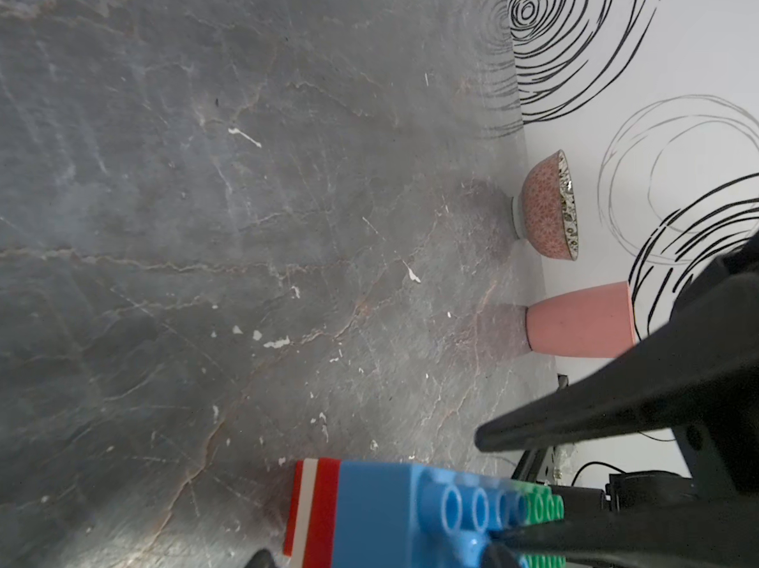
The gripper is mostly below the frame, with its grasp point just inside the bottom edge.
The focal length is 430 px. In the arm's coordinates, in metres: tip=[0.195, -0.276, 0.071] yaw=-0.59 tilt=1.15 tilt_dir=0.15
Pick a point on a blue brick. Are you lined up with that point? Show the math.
Blue brick: at (417, 515)
Going straight down, the gripper lands at: (375, 558)
Offset right in the picture ≈ -0.006 m, ignoring height (the point only appears right of the landing spot because of the viewpoint)
Offset up in the picture ≈ 0.011 m
Picture right, in the arm's axes = (cos(yaw), sin(yaw)) = (cos(-0.59), sin(-0.59)) = (0.831, -0.556)
Picture up, in the arm's axes = (-sin(yaw), cos(yaw)) = (0.556, 0.831)
Move = offset right × picture right + offset up × picture up = -0.006 × (0.831, -0.556) + 0.011 × (0.556, 0.831) = (0.001, 0.012) m
New position = tip + move = (0.195, -0.276) + (0.001, 0.012) = (0.196, -0.264) m
Distance to move = √(0.001² + 0.012²) = 0.012 m
Lined up (within 0.02 m)? 0.012 < 0.02, so yes
